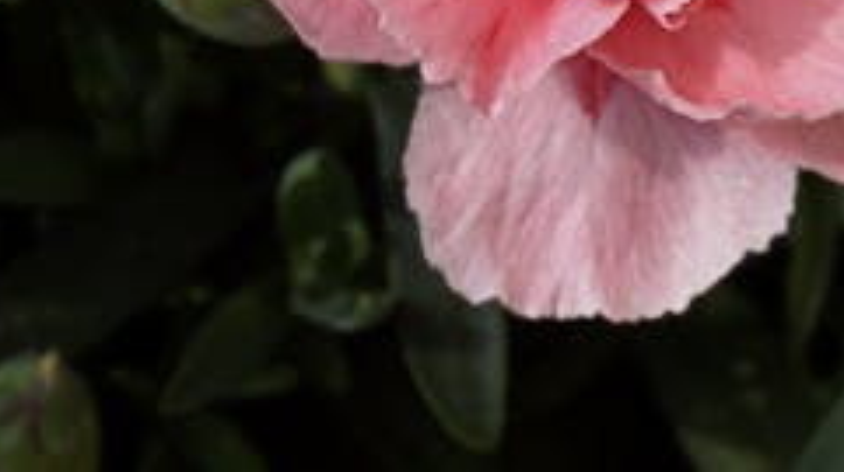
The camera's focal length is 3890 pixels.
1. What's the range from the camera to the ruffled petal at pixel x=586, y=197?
Maybe 21.8 centimetres.
